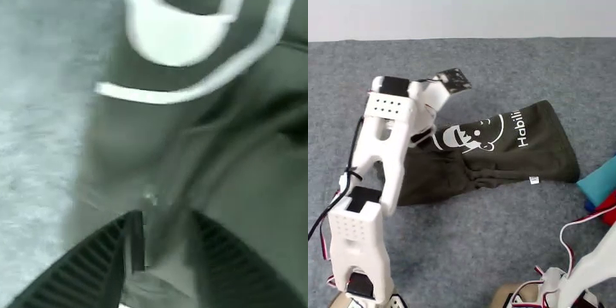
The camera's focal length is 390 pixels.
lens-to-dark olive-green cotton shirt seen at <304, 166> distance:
15.6 cm
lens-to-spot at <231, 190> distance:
15.8 cm
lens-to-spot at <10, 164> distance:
19.1 cm
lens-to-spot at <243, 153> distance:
15.6 cm
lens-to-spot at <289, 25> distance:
15.5 cm
